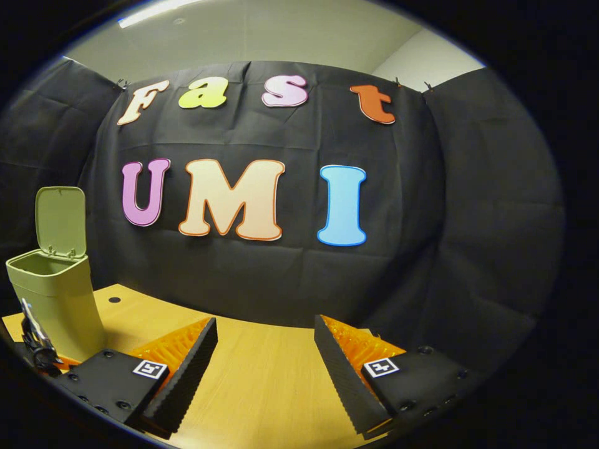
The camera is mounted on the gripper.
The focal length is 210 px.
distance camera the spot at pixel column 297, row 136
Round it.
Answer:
64 cm
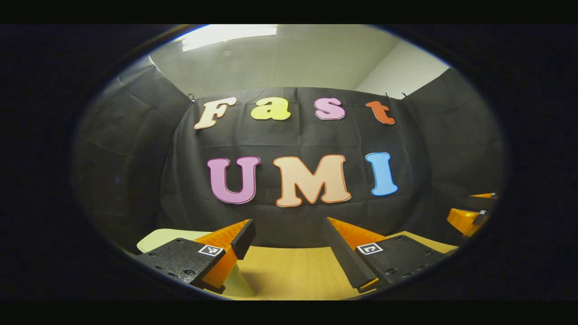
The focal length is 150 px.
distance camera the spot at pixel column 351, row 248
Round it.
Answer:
8 cm
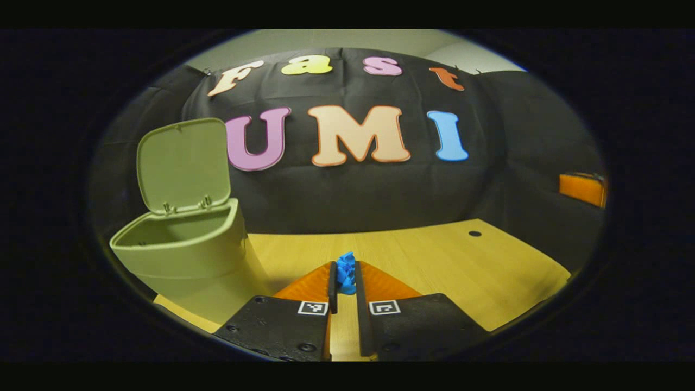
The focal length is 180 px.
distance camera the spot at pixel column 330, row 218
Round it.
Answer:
70 cm
